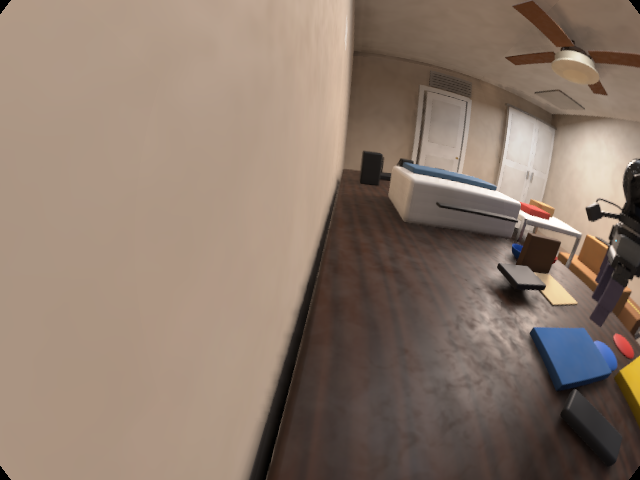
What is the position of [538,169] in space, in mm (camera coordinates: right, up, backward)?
(4421, 1427, -3164)

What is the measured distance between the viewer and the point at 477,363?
11.57 inches

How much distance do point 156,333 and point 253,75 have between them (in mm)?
141

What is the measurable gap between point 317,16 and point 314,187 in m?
0.315

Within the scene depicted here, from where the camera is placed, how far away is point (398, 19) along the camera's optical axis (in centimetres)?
177.3

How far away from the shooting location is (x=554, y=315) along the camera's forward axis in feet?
1.225

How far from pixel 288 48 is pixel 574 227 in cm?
518.3

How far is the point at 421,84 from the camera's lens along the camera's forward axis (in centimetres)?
316.1

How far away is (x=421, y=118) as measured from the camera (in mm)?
3323

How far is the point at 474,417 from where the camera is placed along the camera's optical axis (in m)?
0.207

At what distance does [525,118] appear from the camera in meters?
2.838

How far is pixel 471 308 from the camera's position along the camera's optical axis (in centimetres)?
42.6

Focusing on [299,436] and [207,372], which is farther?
[299,436]

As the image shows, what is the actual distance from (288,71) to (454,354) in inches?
17.71

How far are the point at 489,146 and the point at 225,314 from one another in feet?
16.156

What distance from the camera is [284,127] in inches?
7.73

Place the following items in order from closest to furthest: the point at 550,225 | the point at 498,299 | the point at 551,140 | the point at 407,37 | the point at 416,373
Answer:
the point at 416,373
the point at 498,299
the point at 550,225
the point at 407,37
the point at 551,140

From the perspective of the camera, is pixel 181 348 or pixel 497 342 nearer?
pixel 181 348

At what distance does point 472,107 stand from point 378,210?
13.066ft

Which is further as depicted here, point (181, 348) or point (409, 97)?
point (409, 97)

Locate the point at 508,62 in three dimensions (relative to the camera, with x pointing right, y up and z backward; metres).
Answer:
(2.595, 2.443, -1.827)

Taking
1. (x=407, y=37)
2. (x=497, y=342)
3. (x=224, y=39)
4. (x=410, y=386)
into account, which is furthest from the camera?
(x=407, y=37)

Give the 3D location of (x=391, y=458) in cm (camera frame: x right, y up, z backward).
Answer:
(8.1, -24.6, -17.6)
